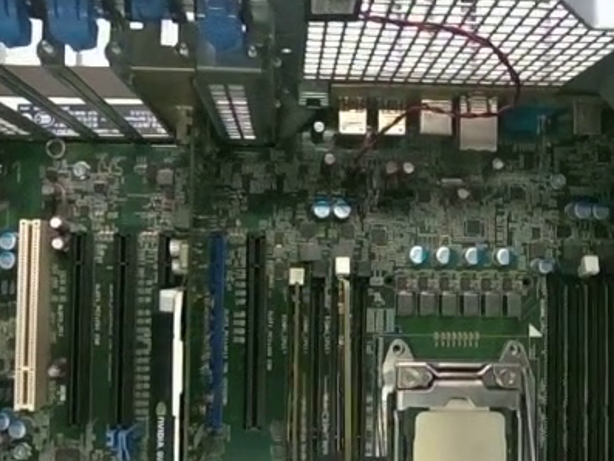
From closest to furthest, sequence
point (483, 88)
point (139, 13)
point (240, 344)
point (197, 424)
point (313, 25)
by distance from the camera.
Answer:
point (139, 13), point (313, 25), point (197, 424), point (483, 88), point (240, 344)

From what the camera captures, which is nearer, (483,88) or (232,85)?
(232,85)

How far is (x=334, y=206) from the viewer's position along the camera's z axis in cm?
28.8

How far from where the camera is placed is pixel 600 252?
29.4 centimetres

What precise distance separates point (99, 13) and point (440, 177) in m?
0.17

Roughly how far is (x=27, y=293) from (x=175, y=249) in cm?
9.0

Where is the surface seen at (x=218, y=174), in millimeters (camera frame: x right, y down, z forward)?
(-42, -27, 295)

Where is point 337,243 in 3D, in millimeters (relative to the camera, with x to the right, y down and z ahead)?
(15, 6, 289)

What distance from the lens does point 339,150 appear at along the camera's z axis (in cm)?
29.5

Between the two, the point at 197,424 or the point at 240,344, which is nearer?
the point at 197,424

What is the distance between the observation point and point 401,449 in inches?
11.15

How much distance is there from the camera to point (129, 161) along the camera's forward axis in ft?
0.96

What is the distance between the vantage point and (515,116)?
0.29 meters

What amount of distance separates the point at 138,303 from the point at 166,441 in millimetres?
86

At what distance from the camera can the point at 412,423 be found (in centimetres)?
28.4

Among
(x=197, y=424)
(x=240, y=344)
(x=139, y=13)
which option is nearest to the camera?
(x=139, y=13)

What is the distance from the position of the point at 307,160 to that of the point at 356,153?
2.4 cm

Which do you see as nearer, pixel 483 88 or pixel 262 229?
pixel 483 88

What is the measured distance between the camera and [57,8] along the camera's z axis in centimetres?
17.1

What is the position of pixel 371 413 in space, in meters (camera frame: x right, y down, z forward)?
(0.031, 0.087, 0.287)

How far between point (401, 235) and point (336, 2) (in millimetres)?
155

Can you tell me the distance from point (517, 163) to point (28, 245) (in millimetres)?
232

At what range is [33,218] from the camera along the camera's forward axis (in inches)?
11.36
